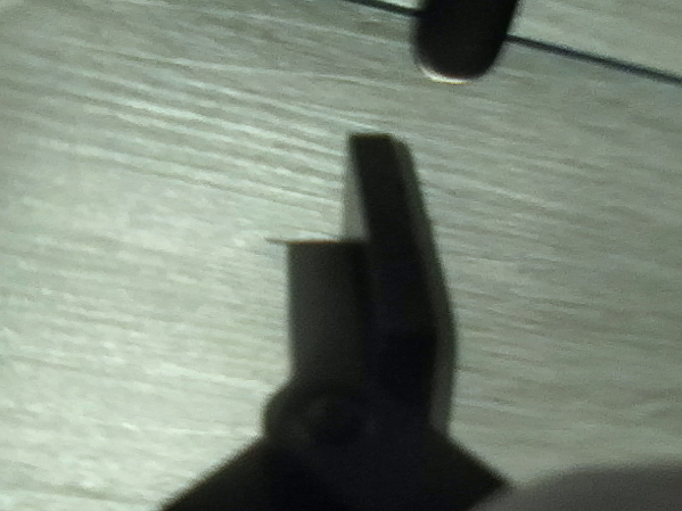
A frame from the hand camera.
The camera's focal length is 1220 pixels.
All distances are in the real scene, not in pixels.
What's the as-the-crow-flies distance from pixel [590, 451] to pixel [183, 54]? Approx. 174 mm
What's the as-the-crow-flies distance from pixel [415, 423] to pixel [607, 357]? Approx. 242 mm
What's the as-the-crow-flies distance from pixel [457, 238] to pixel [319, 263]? Approx. 174 mm
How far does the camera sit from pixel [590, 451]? Approx. 360 mm
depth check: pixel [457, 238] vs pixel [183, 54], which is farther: Pixel [457, 238]
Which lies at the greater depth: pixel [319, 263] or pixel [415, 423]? Pixel [319, 263]
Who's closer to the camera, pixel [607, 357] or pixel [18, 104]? Pixel [18, 104]
